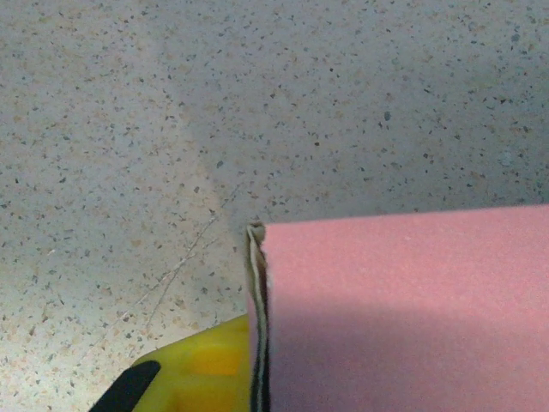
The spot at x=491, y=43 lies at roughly 0.185 m from the camera.
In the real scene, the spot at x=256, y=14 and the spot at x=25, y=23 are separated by 0.151 m, point to point.
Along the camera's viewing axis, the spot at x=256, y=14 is 0.201 m out.
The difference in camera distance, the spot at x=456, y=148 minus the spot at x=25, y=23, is -0.040 m.
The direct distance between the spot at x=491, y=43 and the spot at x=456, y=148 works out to 0.066 m.
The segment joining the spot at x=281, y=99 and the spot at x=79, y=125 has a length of 0.121 m.
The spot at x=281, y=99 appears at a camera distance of 0.188 m.
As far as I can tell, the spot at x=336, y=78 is 0.188 m from the camera.
